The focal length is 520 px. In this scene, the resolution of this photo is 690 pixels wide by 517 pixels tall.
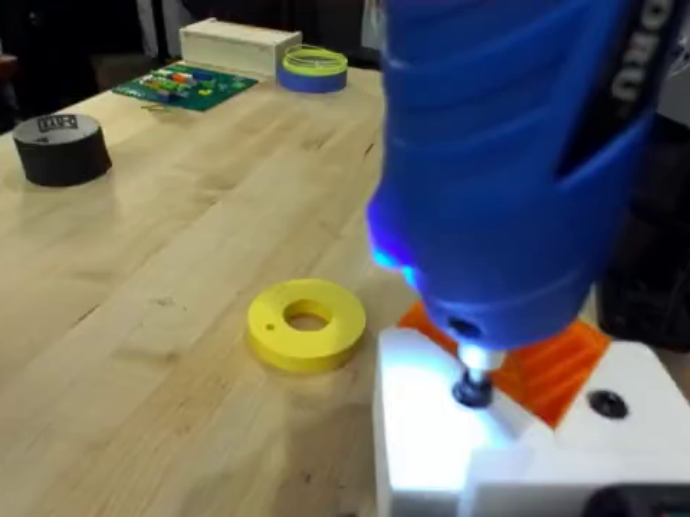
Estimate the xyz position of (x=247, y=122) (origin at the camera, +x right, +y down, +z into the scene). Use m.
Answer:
(-0.136, -0.191, 0.743)

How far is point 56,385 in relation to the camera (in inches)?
13.81

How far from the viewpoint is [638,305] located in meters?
0.42

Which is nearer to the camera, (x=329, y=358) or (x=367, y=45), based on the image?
(x=329, y=358)

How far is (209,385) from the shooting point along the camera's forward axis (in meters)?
0.36

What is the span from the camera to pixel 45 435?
0.32 meters

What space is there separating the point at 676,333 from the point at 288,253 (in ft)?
1.09

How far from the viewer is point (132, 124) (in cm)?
71.2

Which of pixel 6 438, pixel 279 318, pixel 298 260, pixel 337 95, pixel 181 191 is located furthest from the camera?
pixel 337 95

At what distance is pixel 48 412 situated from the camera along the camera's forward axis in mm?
333

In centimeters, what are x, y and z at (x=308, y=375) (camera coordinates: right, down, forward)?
(-2.6, 8.3, 36.9)

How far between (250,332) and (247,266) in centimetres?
10.2

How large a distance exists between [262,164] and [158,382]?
0.34 meters

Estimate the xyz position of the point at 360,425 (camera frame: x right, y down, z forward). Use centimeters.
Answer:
(1.0, 10.8, 33.8)

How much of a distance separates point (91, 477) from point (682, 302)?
0.45m

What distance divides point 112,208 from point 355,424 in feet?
1.15

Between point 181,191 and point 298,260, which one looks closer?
point 298,260

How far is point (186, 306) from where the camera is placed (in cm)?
42.2

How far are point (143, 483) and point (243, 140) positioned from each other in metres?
0.48

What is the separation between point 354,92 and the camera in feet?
2.88

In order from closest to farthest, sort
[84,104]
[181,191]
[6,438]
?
[6,438] → [181,191] → [84,104]

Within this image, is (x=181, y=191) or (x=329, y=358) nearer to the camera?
(x=329, y=358)

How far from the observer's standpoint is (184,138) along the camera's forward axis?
26.91 inches
